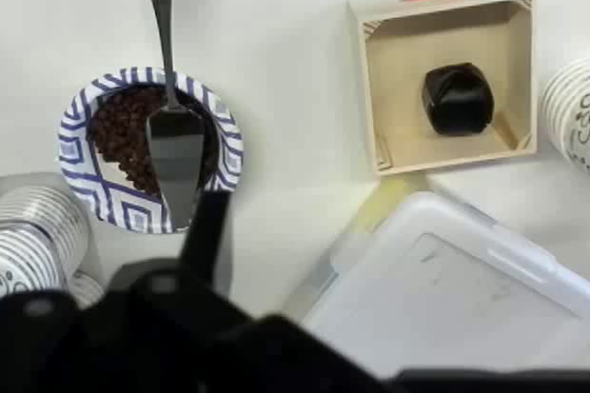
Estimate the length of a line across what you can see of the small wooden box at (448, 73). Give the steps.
True span ≈ 14.2 cm
Edges: (363, 85), (531, 63)
Span in pixels = √((531 - 363)² + (85 - 63)²) = 169 px
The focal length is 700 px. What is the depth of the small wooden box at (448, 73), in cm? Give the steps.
Distance = focal length · true span / span in pixels = 700 · 14.2 / 169 = 58.8 cm
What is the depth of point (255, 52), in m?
0.623
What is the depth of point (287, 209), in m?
0.688
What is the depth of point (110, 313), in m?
0.115
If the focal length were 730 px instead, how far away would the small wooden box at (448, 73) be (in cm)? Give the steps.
Distance = focal length · true span / span in pixels = 730 · 14.2 / 169 = 61.3 cm
